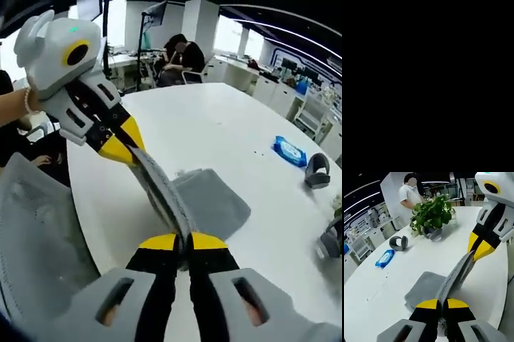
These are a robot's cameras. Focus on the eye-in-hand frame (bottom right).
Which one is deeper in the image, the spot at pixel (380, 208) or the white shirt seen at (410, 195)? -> the spot at pixel (380, 208)
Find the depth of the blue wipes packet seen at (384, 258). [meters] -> 0.622 m
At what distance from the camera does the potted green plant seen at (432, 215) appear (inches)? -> 23.3 in
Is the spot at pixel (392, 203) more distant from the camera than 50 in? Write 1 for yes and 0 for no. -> 1
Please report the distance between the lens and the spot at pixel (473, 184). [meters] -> 4.470 m
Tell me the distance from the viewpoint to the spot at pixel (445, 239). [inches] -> 24.0 in
